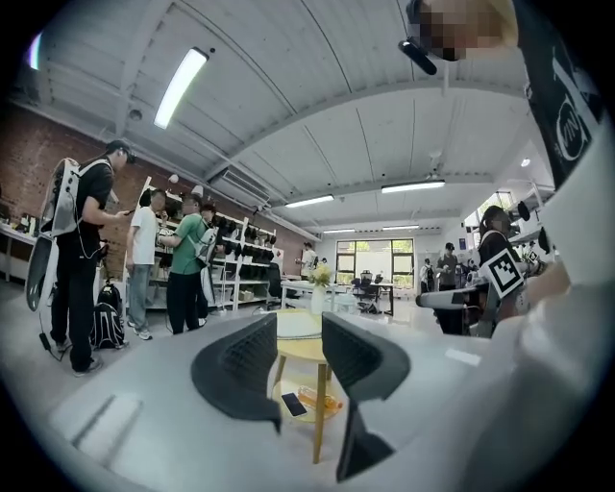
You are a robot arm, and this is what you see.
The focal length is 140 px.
Guess how far the table @ x=300, y=349 is from the lens.
=> ~0.42 m
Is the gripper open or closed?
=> The gripper is open.
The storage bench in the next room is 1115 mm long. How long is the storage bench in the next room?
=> The storage bench is 1115 mm long.
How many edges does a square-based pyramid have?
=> Eight edges
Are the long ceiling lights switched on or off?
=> Switched on
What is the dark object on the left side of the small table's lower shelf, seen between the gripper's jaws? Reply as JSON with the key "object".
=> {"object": "phone"}
Camera distance of the surface at x=404, y=295?
=> ~5.01 m
